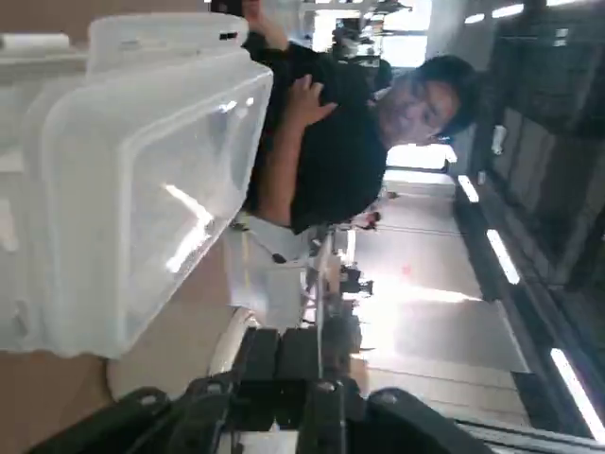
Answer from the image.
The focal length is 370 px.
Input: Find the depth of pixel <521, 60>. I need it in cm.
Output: Depth: 507.7 centimeters.
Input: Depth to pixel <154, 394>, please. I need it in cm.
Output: Maybe 9.7 centimeters.
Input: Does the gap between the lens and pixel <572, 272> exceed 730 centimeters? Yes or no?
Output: No
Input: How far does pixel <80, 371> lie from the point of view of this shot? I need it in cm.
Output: Looks like 35.4 centimeters.
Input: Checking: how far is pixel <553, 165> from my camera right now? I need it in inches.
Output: Estimated at 169.6 inches.
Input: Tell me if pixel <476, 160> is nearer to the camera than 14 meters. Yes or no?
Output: Yes
